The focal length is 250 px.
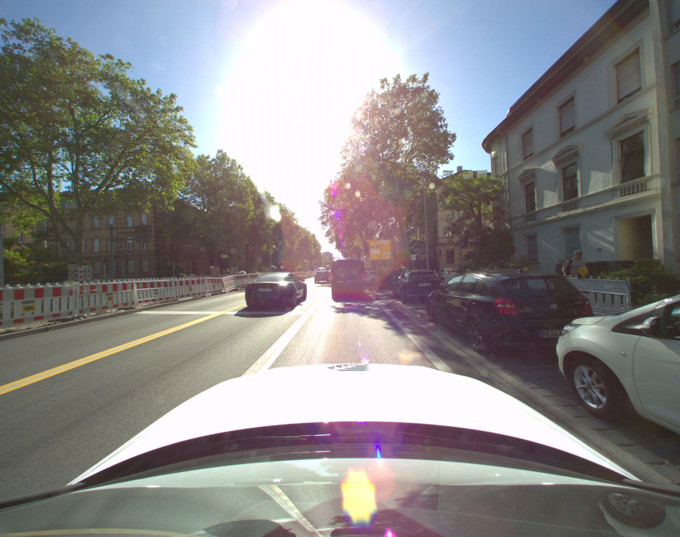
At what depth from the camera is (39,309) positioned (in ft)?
50.5

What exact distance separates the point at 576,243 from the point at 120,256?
179 feet

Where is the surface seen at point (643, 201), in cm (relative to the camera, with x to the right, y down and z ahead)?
(1343, -290, 1143)

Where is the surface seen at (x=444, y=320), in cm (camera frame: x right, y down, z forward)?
(233, 124, 594)

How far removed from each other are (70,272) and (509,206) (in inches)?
1555

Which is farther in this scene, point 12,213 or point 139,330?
point 12,213

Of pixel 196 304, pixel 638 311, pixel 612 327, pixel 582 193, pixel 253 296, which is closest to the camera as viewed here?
pixel 638 311

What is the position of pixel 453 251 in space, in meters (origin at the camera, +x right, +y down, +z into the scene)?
(15.61, -2.17, 36.37)

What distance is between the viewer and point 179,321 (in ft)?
24.6

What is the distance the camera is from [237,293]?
1622 cm

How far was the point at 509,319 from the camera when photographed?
3870 millimetres

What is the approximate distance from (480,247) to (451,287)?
17905 mm

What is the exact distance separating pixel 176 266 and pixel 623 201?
49862 millimetres

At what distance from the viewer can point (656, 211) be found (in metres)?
11.0

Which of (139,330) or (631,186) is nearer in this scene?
(139,330)

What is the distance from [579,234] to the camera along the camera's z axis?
14791 millimetres

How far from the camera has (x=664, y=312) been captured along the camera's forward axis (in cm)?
209

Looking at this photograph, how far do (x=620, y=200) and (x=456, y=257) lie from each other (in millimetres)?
24085

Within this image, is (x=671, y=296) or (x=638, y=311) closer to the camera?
(x=671, y=296)

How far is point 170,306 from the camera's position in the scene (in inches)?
420

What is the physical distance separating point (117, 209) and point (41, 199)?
408cm

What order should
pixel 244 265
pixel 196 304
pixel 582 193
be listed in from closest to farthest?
pixel 196 304
pixel 582 193
pixel 244 265

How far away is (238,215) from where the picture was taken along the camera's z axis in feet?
125
